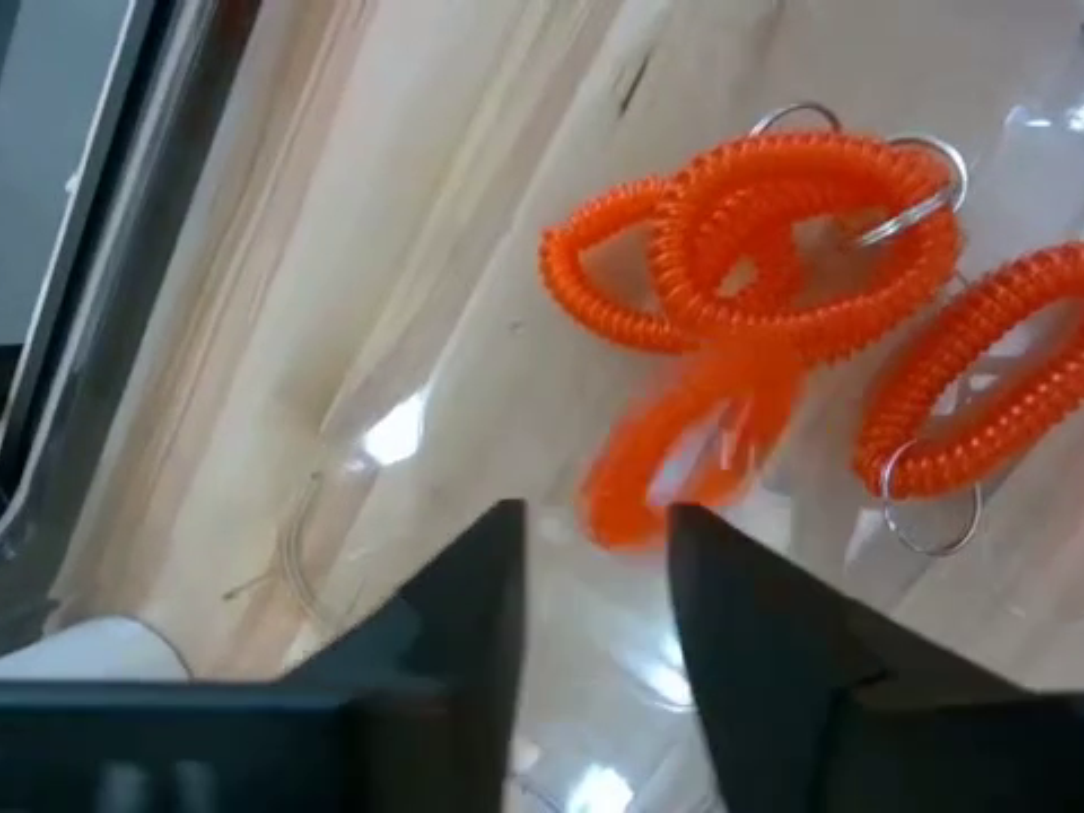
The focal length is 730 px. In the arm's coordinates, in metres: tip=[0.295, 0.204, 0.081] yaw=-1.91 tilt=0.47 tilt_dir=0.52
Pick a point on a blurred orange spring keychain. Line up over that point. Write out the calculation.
Blurred orange spring keychain: pixel (685, 452)
Where the gripper would land: (687, 484)
Offset right in the picture ≈ 0.000 m
Offset up in the picture ≈ 0.007 m
Picture right, in the arm's axes = (cos(yaw), sin(yaw)) = (cos(-1.91), sin(-1.91)) = (-0.333, -0.943)
Picture up, in the arm's axes = (-sin(yaw), cos(yaw)) = (0.943, -0.333)
Move = offset right × picture right + offset up × picture up = 0.000 × (-0.333, -0.943) + 0.007 × (0.943, -0.333) = (0.007, -0.002) m
Target = tip + move = (0.295, 0.204) + (0.007, -0.002) = (0.302, 0.202) m
Length of the move = √(0.007² + (-0.002)²) = 0.007 m
Lined up already (within 0.02 m)? 0.007 < 0.02, so yes
